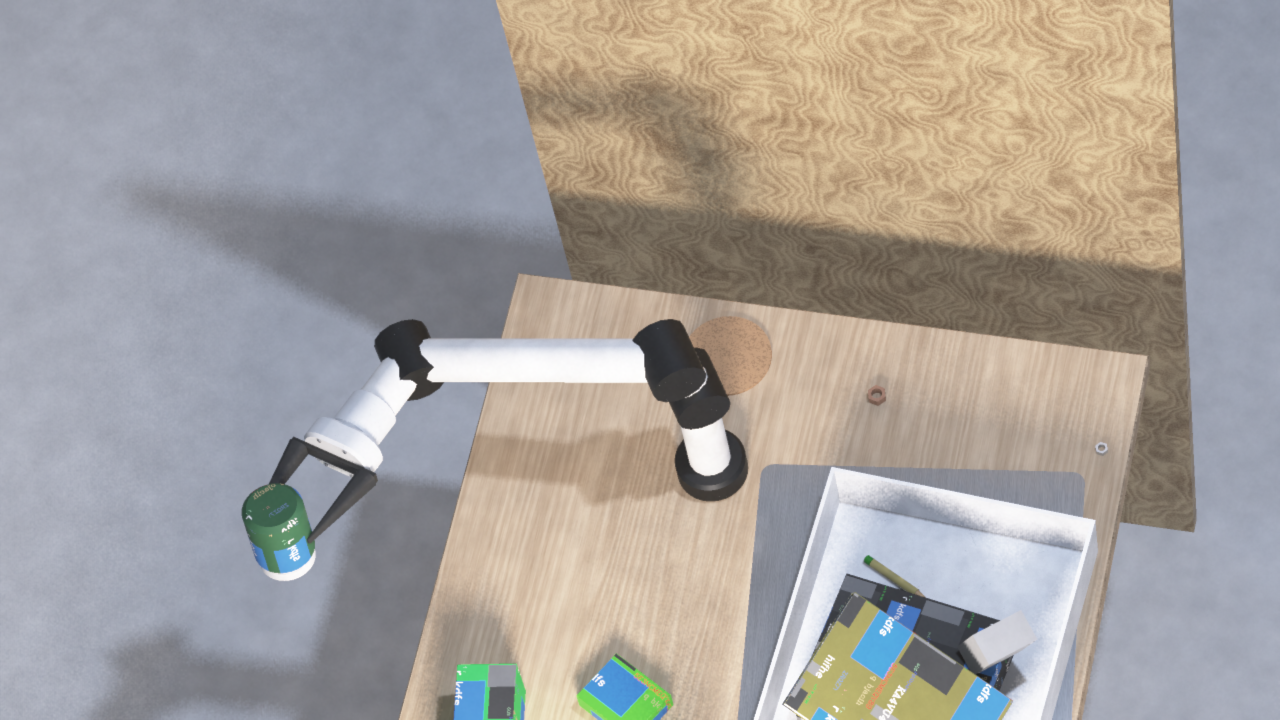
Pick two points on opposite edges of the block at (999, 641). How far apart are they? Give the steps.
Actual size ~ 7.9 cm
Endpoints: (965, 660), (1029, 625)
Apparent size = sqrt((1029 - 965)**2 + (660 - 625)**2) = 73 px
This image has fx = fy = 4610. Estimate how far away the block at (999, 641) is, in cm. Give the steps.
Distance = focal length * actual size / apparent size = 4610 * 7.9 / 73 = 498.9 cm
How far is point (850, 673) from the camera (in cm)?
490.7
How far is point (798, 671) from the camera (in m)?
5.076
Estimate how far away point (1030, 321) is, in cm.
553.0
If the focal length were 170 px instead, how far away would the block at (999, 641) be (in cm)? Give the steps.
Distance = focal length * actual size / apparent size = 170 * 7.9 / 73 = 18.4 cm
